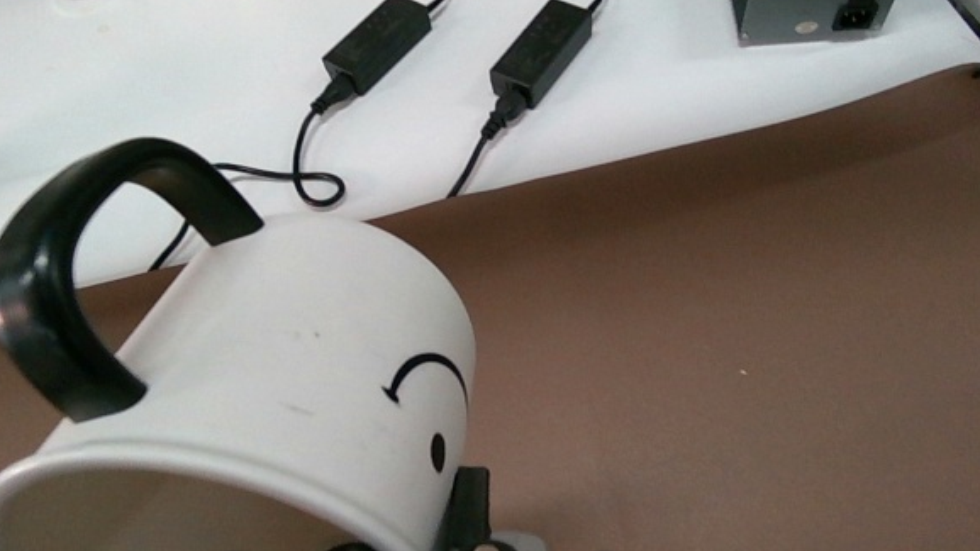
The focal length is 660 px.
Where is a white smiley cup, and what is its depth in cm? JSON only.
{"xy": [278, 417], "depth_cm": 11.6}
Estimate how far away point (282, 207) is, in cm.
56.9
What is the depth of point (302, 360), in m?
0.128
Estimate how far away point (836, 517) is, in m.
0.388
